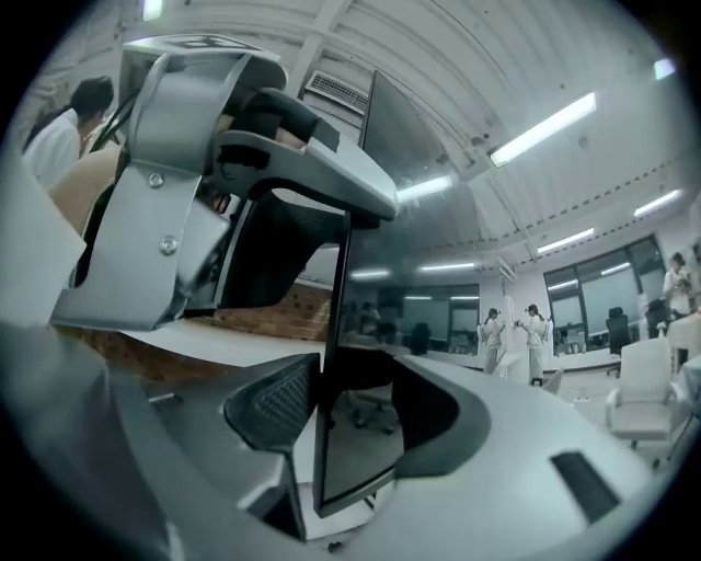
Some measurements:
Query: Along the viewing direction, how far away is the point at (280, 323)? Use centimetres. Just the number.
Result: 102.9
Query: What's the camera depth reading for the point at (236, 331)? Use centimetres. Just the number.
Result: 87.1
Query: how far is it the point at (236, 331) to the point at (294, 302)
Use centimetres. Just the number.
Result: 42.1
